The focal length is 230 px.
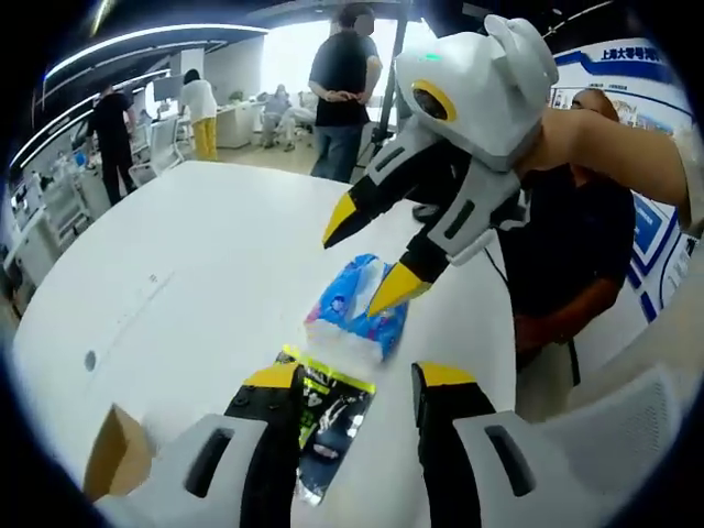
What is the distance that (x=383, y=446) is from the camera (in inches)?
7.24

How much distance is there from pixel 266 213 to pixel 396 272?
400mm

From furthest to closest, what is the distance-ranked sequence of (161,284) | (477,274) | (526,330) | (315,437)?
(526,330)
(477,274)
(161,284)
(315,437)

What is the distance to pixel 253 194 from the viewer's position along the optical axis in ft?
1.706

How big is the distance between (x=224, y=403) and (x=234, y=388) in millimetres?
22

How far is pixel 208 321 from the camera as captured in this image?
0.261m

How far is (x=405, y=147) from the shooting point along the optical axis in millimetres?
152

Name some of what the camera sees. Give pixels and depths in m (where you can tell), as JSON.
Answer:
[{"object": "black-and-green packet", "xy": [330, 413], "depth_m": 0.207}, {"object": "blue soft tissue pack", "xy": [359, 308], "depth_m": 0.253}, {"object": "dark shirt", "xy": [572, 220]}, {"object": "white table", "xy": [165, 286], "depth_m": 0.285}]

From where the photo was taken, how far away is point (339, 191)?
22.16 inches

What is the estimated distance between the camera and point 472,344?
0.936 ft

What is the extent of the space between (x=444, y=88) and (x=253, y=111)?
4383 millimetres

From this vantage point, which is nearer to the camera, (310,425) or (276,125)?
(310,425)

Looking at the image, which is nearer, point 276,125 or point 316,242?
point 316,242

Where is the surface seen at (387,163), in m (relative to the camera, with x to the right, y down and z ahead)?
(0.020, -0.073, 0.160)

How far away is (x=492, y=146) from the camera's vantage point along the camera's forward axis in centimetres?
9.0

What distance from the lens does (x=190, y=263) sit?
0.331 metres

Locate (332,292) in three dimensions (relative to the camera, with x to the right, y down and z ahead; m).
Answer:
(-0.032, 0.035, 0.268)

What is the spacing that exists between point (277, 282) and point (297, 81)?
4616 mm
